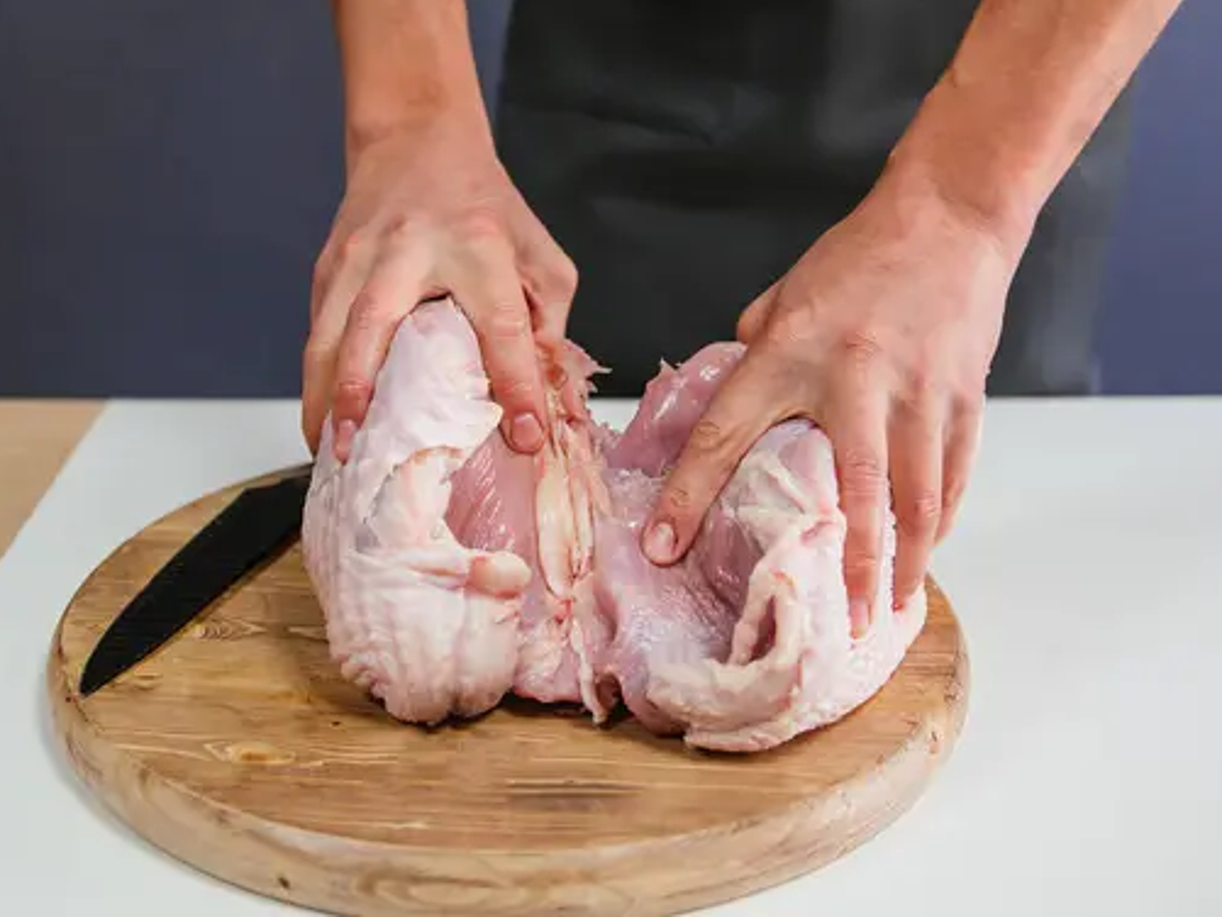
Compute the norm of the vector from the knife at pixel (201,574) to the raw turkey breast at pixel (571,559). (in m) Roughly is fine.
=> 0.2 m.
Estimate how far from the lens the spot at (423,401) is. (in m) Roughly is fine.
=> 1.2 m.
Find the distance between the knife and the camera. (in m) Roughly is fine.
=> 1.3 m.
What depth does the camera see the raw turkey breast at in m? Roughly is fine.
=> 1.3 m.
